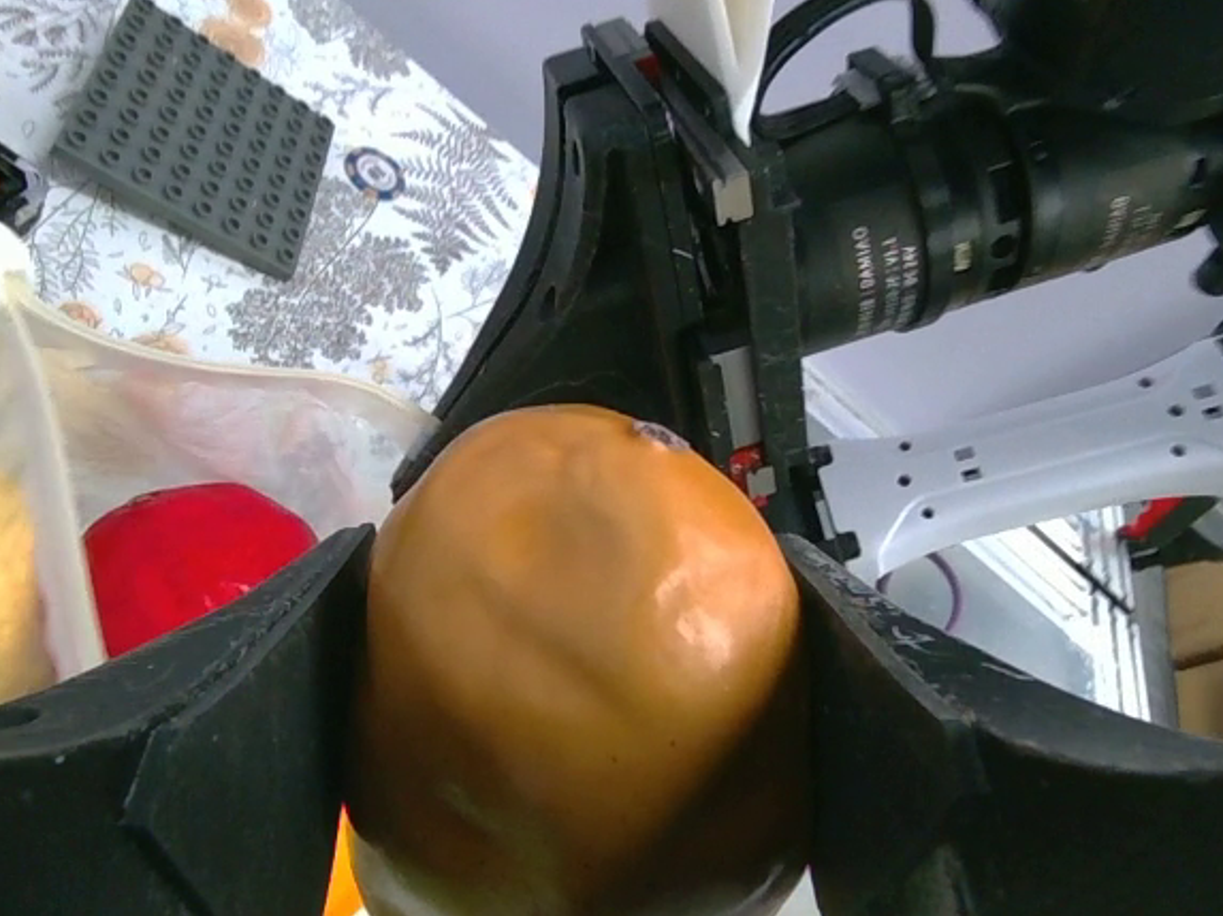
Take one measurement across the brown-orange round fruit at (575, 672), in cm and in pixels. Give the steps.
Actual size ≈ 5.5 cm
Opposite edges: (363, 672), (803, 672)
Apparent size = 803 − 363 = 440 px
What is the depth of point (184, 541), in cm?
23.8
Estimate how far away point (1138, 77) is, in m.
0.168
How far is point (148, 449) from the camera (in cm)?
25.0
